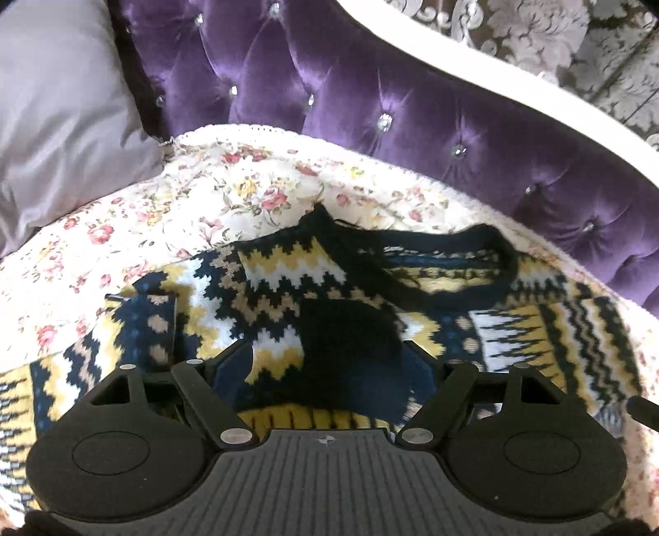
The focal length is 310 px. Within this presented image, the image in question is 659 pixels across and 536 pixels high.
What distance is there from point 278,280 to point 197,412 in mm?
139

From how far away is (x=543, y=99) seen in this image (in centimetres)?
23.8

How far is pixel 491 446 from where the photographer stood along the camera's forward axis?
0.170 ft

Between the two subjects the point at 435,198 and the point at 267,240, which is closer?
the point at 267,240

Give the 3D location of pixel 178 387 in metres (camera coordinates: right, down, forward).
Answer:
(-0.044, 0.034, 0.081)

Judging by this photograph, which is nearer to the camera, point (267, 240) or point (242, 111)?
point (267, 240)

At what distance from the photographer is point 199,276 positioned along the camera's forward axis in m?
0.20

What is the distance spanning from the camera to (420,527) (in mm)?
36

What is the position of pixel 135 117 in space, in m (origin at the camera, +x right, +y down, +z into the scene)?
(-0.188, -0.156, 0.232)

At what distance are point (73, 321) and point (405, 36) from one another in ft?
1.37

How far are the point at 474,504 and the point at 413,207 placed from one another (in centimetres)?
27.7

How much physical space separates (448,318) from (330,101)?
26.5cm

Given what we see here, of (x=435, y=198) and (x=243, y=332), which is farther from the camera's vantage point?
(x=435, y=198)

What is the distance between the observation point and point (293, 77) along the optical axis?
0.30 metres

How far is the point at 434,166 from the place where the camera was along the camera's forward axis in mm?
324

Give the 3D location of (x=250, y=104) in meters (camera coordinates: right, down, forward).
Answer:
(-0.091, -0.207, 0.324)

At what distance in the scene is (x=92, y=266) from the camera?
18.9 cm

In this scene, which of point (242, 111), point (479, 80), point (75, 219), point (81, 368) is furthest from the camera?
point (242, 111)

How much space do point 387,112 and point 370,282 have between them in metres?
0.21

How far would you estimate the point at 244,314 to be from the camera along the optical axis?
0.18 m

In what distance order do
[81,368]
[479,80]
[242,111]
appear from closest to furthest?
[81,368] < [479,80] < [242,111]

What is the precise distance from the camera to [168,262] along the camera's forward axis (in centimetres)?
20.2

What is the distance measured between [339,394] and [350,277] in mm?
84
